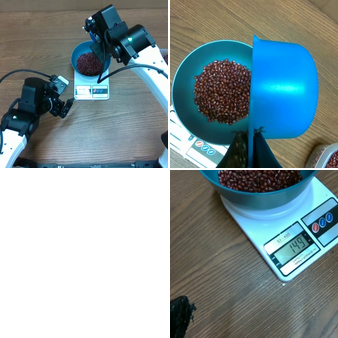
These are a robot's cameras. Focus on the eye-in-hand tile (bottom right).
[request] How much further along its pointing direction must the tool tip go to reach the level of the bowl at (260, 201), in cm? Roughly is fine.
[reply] 12 centimeters
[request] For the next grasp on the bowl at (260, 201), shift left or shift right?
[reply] Left
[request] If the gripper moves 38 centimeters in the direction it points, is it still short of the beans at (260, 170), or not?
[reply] No
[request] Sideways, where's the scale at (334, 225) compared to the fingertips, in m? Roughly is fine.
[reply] 0.10 meters to the right
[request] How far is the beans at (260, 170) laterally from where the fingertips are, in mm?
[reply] 15 millimeters to the left
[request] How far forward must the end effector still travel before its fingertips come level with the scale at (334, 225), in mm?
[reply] 170 millimeters
